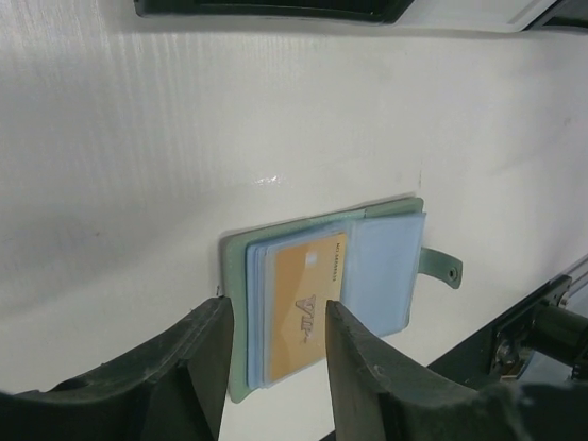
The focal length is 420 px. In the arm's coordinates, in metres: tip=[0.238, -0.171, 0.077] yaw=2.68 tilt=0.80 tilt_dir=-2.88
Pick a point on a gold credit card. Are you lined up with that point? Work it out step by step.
Gold credit card: pixel (309, 270)
Where the gripper would land if lowered straight down: (194, 248)
Offset right in the picture ~ 0.064 m
Offset up in the picture ~ -0.026 m
Picture right, in the arm's axes = (cos(yaw), sin(yaw)) = (cos(2.68), sin(2.68)) = (-0.895, 0.445)
Picture up, in the arm's axes = (-sin(yaw), cos(yaw)) = (-0.445, -0.895)
Move = offset right * picture right + offset up * picture up = 0.064 * (-0.895, 0.445) + (-0.026) * (-0.445, -0.895) = (-0.046, 0.052) m
New position = tip + move = (0.238, -0.171) + (-0.046, 0.052) = (0.192, -0.119) m
Length of the move = sqrt((-0.046)**2 + 0.052**2) = 0.069 m
Lined up (within 0.02 m)? 0.069 >= 0.02, so no
